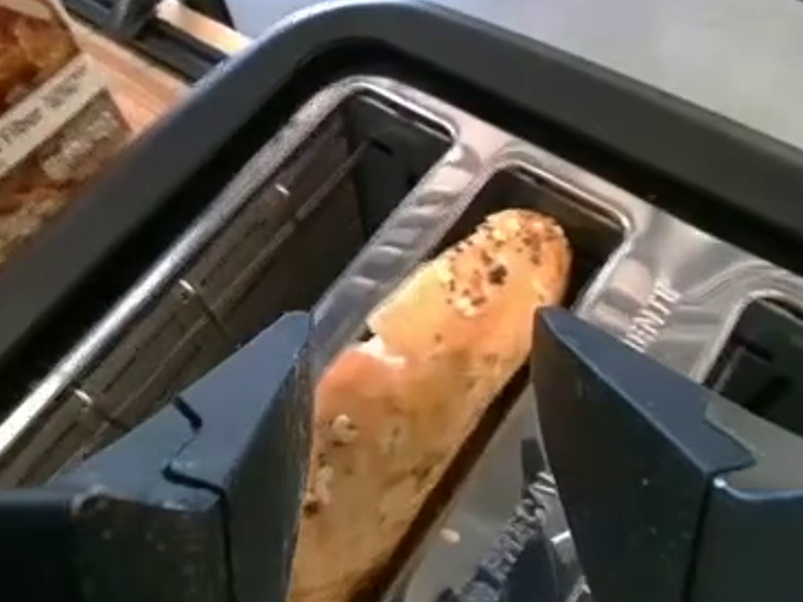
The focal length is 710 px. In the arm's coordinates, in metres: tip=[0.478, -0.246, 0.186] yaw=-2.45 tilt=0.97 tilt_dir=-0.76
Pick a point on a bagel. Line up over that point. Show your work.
Bagel: at (423, 368)
Spot straight below the gripper: (433, 366)
Gap right in the picture ≈ -0.002 m
Gap up in the picture ≈ 0.001 m
Picture right, in the arm's axes = (cos(yaw), sin(yaw)) = (cos(-2.45), sin(-2.45)) = (-0.770, -0.638)
Picture up, in the arm's axes = (-sin(yaw), cos(yaw)) = (0.638, -0.770)
Move = gap right * picture right + gap up * picture up = -0.002 * (-0.770, -0.638) + 0.001 * (0.638, -0.770) = (0.002, 0.001) m
Target = tip + move = (0.478, -0.246) + (0.002, 0.001) = (0.480, -0.245) m
Distance to move = sqrt(0.002^2 + 0.001^2) = 0.002 m
Already lined up (within 0.02 m)? 0.002 < 0.02, so yes
